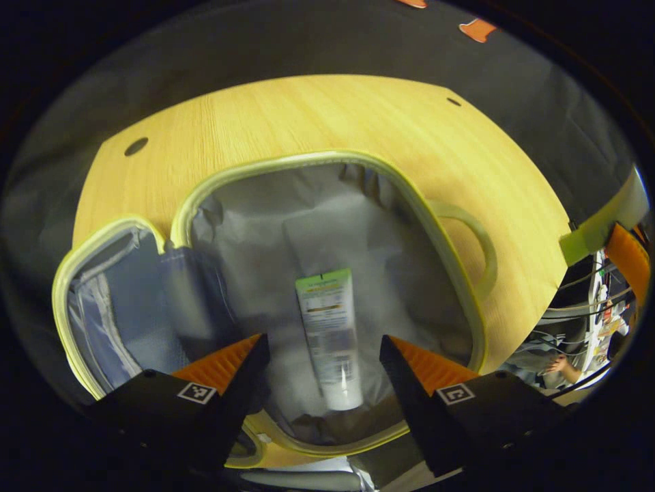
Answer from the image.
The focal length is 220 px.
Query: Which of the surface at (x=449, y=108) and the surface at (x=390, y=361) is at the greater distance from the camera?
Result: surface at (x=449, y=108)
Query: What's the distance between the surface at (x=460, y=369) and the surface at (x=198, y=188)? I need it in cm. Digits only.
Result: 25.1
Query: Distance from camera to the surface at (x=321, y=181): does it exceed 40cm? (yes/no)
Result: No
